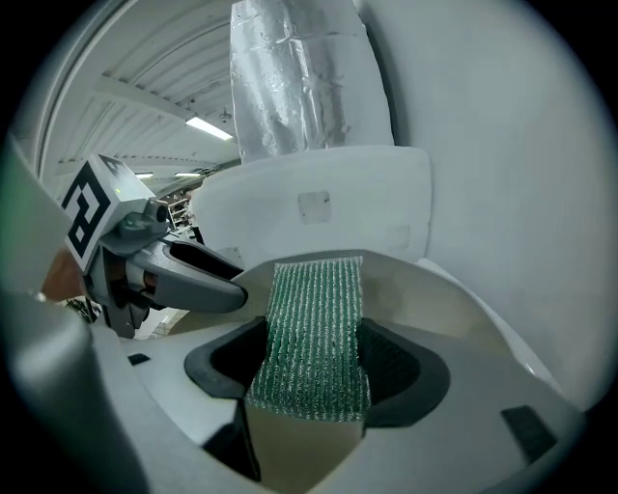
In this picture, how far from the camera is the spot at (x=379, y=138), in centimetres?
Maybe 26.1 cm.
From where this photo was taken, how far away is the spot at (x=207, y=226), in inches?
It's roughly 10.6 in from the lens.
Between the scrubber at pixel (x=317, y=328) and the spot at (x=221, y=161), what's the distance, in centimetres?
Just about 615.4 cm.
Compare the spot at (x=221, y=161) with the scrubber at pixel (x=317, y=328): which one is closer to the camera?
The scrubber at pixel (x=317, y=328) is closer.
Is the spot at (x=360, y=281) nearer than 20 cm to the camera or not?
Yep.
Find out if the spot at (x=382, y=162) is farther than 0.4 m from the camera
Nope.
